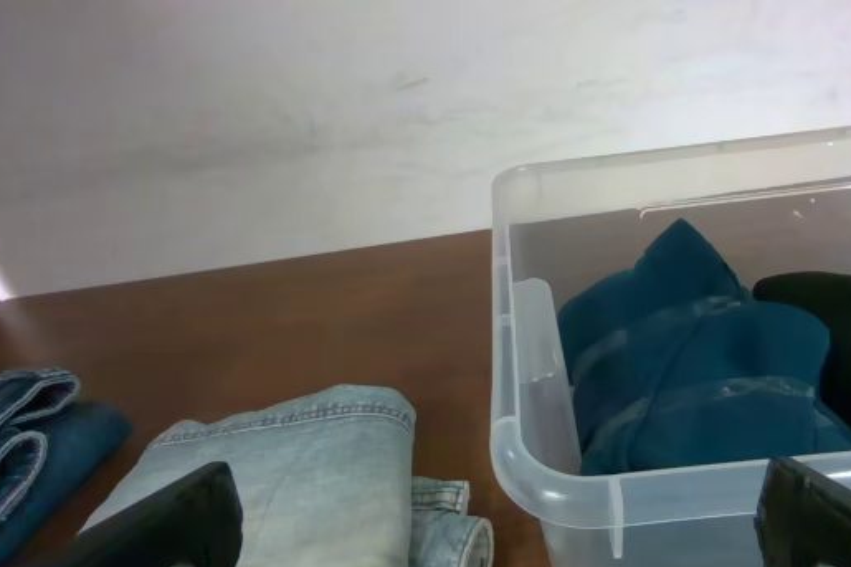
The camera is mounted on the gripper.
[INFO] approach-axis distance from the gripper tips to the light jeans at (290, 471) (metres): 0.139
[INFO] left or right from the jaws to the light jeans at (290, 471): left
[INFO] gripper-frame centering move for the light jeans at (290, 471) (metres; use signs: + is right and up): (-0.111, -0.131)
